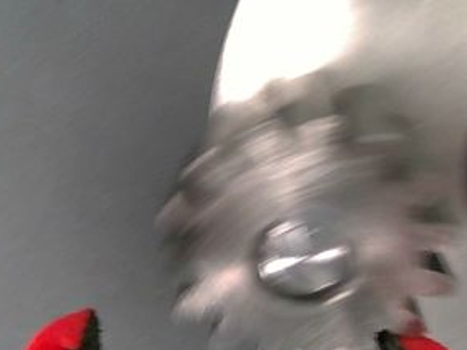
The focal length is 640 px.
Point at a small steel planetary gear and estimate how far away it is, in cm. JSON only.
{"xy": [306, 231], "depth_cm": 9.1}
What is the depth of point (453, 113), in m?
0.10
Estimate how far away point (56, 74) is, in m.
0.12
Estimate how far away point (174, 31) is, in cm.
11.4
